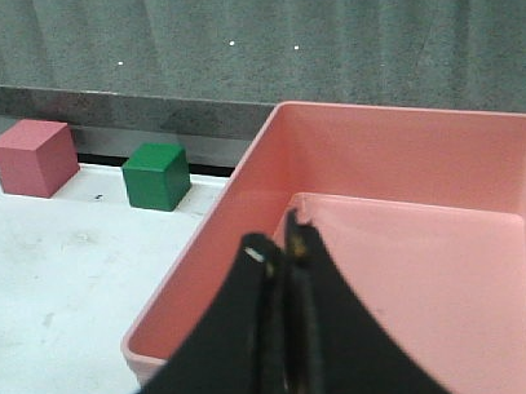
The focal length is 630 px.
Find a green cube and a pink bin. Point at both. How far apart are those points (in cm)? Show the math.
Green cube: pixel (158, 177), depth ≈ 62.6 cm
Pink bin: pixel (431, 203), depth ≈ 60.6 cm
Difference in the image plane ≈ 26.4 cm
Depth difference = 62.6 - 60.6 = 2.0 cm
Total distance = sqrt(difference in the image plane^2 + depth difference^2) = sqrt(26.4^2 + 2.0^2) = 26.5 cm
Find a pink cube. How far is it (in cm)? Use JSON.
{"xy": [34, 153], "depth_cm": 66.1}
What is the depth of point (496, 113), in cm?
55.1
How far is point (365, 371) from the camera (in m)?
0.071
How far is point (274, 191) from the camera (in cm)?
58.5
